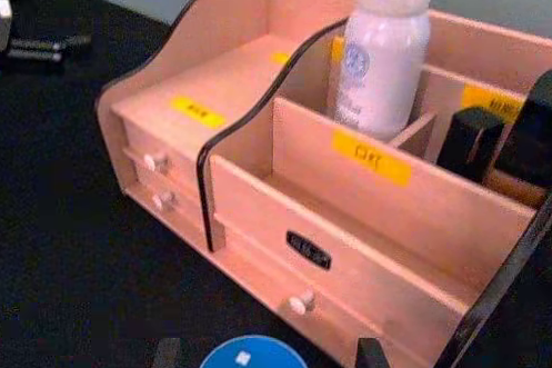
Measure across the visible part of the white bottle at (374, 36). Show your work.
Actual size ≈ 4.3 cm
Edge pixels: (344, 30), (426, 47)
Size in pixels = √((426 − 344)² + (47 − 30)²) = 84 px
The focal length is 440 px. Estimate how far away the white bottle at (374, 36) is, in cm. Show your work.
Distance from the camera = focal length × actual size / size in pixels = 440 × 4.3 / 84 = 22.5 cm
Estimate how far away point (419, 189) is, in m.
0.231
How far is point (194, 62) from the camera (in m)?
0.359
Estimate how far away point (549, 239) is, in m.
0.320
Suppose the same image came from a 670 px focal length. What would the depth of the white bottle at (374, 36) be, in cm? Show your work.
Distance from the camera = focal length × actual size / size in pixels = 670 × 4.3 / 84 = 34.3 cm
